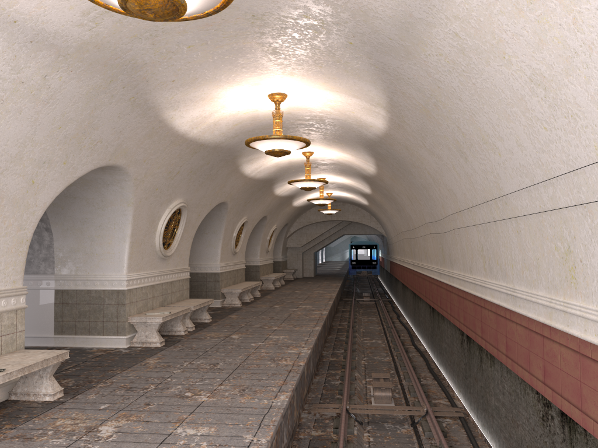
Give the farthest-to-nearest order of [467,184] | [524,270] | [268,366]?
[268,366] → [467,184] → [524,270]

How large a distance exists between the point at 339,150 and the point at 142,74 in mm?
6671

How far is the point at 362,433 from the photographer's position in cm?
774

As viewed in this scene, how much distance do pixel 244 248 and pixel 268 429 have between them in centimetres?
1326

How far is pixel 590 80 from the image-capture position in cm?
288

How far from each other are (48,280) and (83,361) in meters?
2.03

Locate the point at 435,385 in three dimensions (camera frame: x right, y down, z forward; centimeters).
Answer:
(265, 313, 1001)

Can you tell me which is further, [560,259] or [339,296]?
[339,296]

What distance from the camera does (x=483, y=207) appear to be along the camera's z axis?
621cm

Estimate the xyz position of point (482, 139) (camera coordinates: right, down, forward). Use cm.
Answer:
(180, -83, 509)

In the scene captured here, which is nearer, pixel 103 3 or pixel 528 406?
pixel 103 3

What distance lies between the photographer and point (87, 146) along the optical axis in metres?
6.44

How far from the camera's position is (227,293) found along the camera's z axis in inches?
583

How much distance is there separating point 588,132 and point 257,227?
57.5 ft

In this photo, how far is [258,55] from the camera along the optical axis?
632 cm

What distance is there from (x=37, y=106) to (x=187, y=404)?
344 centimetres

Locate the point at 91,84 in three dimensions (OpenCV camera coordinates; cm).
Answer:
(-223, -150, 557)

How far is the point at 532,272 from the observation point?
4933 mm

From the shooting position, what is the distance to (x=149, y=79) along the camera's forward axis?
20.2 ft

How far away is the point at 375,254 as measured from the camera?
1445 inches

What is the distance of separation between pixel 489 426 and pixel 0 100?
23.1ft

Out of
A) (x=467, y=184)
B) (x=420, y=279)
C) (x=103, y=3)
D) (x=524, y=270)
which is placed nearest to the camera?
(x=103, y=3)

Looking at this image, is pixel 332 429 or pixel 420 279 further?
pixel 420 279
